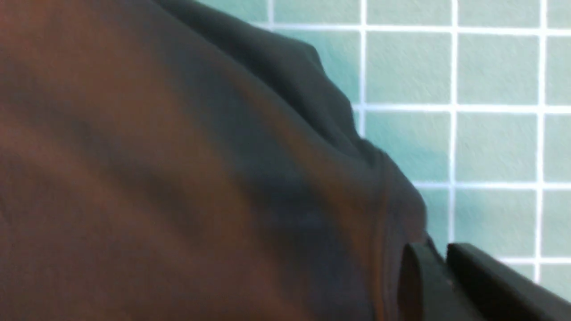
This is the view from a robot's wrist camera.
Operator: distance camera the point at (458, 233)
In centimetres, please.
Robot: 21.5 cm
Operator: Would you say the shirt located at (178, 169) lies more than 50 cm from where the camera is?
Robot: No
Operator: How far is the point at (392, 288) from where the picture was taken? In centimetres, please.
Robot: 21.0 cm
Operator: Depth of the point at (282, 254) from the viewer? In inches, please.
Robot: 8.4 in
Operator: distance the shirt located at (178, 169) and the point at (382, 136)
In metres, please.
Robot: 0.106 m
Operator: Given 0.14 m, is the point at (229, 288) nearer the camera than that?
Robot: No
